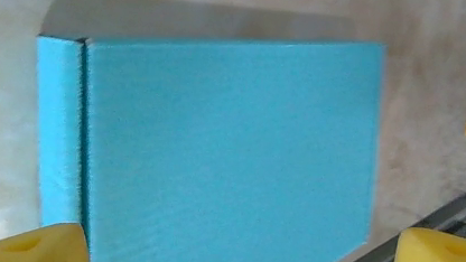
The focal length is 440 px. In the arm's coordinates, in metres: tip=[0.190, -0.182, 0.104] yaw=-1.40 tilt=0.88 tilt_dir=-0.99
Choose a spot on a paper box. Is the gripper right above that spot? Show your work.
Paper box: at (224, 186)
Where the gripper would land: (84, 176)
Gap right in the picture ≈ 0.059 m
Gap up in the picture ≈ -0.017 m
Picture right, in the arm's axes = (cos(yaw), sin(yaw)) = (cos(-1.40), sin(-1.40)) = (0.170, -0.985)
Picture up, in the arm's axes = (-sin(yaw), cos(yaw)) = (0.985, 0.170)
Move = gap right × picture right + gap up × picture up = 0.059 × (0.170, -0.985) + (-0.017) × (0.985, 0.170) = (-0.007, -0.061) m
Goal = tip + move = (0.190, -0.182) + (-0.007, -0.061) = (0.183, -0.243) m
Length of the move = √((-0.007)² + (-0.061)²) = 0.061 m
Lined up (within 0.02 m)? 0.061 ≥ 0.02, so no
